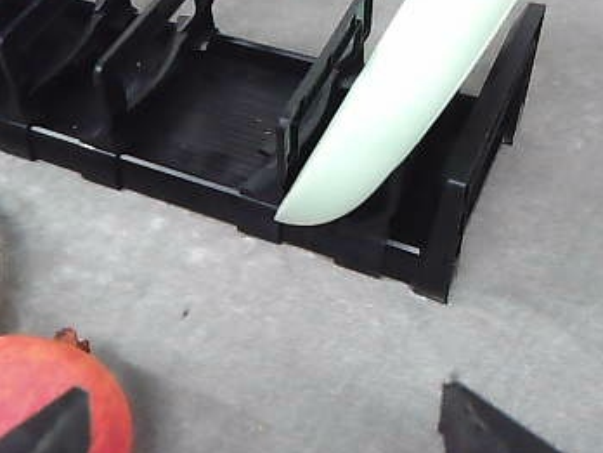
> Say which is nearer to the lens: point (210, 73) or point (44, 417). Reply in plain English.
Of point (210, 73) and point (44, 417), the shallower in depth is point (44, 417).
> Which is the more faraway one, point (510, 66) or point (19, 370)? Reply in plain English.
When point (510, 66) and point (19, 370) are compared by camera distance, the farther is point (510, 66).
> How far away from the viewer does point (47, 434) sit? Reply in plain English.
In this image, the depth of point (47, 434) is roughly 4.1 inches.
> Let me know the depth of point (343, 124). Reply in plain English.
Looking through the camera, point (343, 124) is about 9.9 inches away.
> Distance of point (210, 73) relative to point (47, 434)? Reply in plain English.
From point (47, 434) to point (210, 73) it is 14.3 inches.
> Find the distance between point (167, 377) and the camera. Reply in plain English.
The camera sees point (167, 377) at a depth of 13.3 inches.
> How far do you reckon point (510, 66) is from point (44, 417)? Reply in plain English.
The direct distance between point (510, 66) and point (44, 417) works out to 10.9 inches.
> Measure the straight-line distance from point (167, 377) to point (343, 124). Reply in plain English.
Point (167, 377) and point (343, 124) sit about 5.9 inches from each other.
